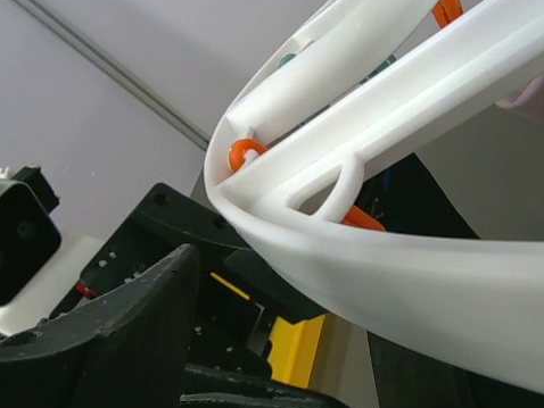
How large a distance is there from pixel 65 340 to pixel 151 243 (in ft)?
0.486

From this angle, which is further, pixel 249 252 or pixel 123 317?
pixel 249 252

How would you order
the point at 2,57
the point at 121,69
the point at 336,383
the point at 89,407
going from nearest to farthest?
the point at 89,407 → the point at 336,383 → the point at 2,57 → the point at 121,69

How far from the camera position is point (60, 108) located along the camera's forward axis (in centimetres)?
91.0

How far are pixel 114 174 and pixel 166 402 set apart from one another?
947mm

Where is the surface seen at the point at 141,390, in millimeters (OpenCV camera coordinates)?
(-26, 38, 92)

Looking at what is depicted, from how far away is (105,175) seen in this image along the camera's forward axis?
0.977 m

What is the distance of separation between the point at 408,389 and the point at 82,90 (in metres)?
0.992

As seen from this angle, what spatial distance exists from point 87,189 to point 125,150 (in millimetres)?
125

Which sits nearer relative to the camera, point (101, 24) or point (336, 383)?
point (336, 383)

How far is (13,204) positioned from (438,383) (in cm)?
18.7

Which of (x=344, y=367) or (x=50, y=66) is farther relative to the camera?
(x=50, y=66)

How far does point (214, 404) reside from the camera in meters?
0.163

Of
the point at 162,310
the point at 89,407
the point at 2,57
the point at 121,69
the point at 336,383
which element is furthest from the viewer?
the point at 121,69

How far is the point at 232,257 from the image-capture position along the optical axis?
0.688 ft

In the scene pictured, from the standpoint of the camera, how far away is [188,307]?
5.16 inches

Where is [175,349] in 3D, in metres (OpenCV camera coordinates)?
(-0.025, 0.038, 0.117)

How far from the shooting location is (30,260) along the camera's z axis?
0.208 metres

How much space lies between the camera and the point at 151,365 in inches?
3.86

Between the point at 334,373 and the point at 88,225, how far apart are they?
615 mm

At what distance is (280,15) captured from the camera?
701 millimetres

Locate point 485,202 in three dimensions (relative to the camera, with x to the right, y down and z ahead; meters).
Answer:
(0.280, -0.002, 0.572)

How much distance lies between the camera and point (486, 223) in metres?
0.557
